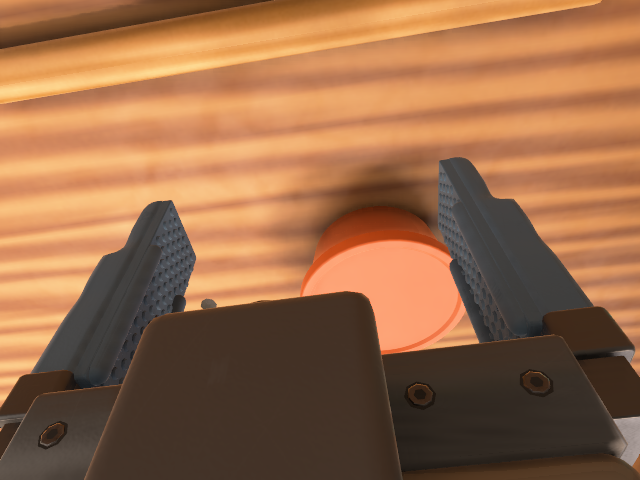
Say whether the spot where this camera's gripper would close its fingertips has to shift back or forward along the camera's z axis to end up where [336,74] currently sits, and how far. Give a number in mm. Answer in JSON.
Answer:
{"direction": "forward", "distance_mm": 66}

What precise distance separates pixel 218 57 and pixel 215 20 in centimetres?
1.5

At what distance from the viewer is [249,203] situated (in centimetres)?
27.2

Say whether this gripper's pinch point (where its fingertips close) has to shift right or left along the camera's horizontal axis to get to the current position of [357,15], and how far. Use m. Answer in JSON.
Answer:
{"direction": "right", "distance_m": 0.021}

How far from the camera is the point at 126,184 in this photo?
0.859 feet

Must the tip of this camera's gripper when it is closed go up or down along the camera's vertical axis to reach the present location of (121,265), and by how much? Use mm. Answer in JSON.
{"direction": "down", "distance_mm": 18}

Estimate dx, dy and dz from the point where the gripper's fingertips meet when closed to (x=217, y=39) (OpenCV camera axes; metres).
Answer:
(-0.042, -0.080, 0.033)

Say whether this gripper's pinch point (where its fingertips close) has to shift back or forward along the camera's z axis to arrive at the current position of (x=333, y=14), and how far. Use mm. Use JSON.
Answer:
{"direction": "forward", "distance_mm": 28}

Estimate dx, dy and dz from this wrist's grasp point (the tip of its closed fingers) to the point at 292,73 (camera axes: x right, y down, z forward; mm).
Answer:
(-10, -77, 65)

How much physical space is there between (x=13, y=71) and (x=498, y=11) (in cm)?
22.3

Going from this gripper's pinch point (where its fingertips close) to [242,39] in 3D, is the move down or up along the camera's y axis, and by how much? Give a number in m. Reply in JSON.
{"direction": "up", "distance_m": 0.080}

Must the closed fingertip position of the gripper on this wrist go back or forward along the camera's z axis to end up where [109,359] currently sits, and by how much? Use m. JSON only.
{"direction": "back", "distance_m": 0.059}

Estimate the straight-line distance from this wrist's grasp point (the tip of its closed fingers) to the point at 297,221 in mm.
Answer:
124

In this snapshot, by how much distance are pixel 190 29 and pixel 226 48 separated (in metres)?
0.02

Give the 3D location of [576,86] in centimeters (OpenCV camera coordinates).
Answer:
(13.9, -8.3, 23.0)

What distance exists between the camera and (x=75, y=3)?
0.20 meters

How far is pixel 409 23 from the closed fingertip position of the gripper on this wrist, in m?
0.10

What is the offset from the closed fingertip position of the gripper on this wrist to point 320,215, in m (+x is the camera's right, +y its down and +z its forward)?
(0.004, -0.006, 0.121)

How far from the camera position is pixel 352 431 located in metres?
0.04

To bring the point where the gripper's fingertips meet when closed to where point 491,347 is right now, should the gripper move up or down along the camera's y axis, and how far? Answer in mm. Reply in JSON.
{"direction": "down", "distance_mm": 28}
